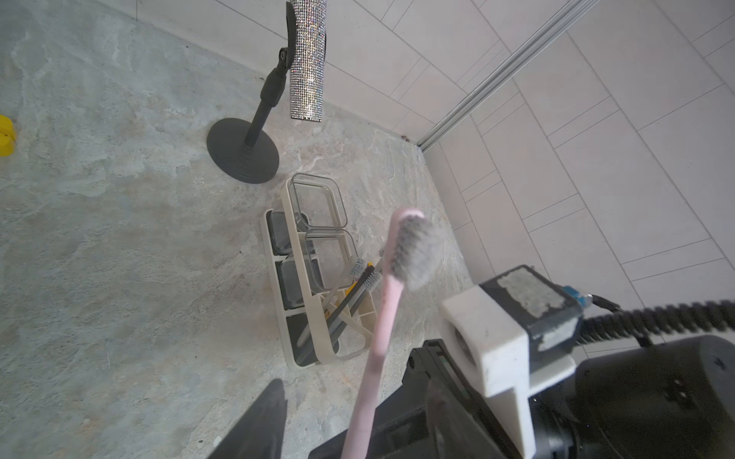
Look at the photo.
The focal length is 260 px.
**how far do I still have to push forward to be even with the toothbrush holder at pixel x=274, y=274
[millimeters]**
Roughly 244 mm ahead of the tips.

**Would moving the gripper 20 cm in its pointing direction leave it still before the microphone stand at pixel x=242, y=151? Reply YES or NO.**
YES

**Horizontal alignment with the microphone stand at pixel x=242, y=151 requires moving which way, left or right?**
Left, no doubt.

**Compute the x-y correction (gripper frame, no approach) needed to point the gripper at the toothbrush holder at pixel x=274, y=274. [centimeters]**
Go 11.8 cm left and 11.6 cm down.

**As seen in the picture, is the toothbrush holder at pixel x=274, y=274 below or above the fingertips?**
The toothbrush holder at pixel x=274, y=274 appears above the fingertips in the picture.

